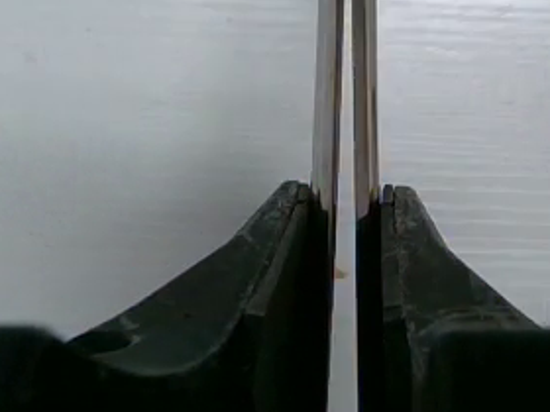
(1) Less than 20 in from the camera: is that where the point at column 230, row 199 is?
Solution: Yes.
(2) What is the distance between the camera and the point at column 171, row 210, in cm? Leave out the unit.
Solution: 22.7
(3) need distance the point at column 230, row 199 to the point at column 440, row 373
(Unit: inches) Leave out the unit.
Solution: 7.5
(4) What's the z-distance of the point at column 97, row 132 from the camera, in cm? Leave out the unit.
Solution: 22.3
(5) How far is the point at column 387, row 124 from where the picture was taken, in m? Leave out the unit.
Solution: 0.220
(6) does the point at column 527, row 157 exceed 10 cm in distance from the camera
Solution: Yes.
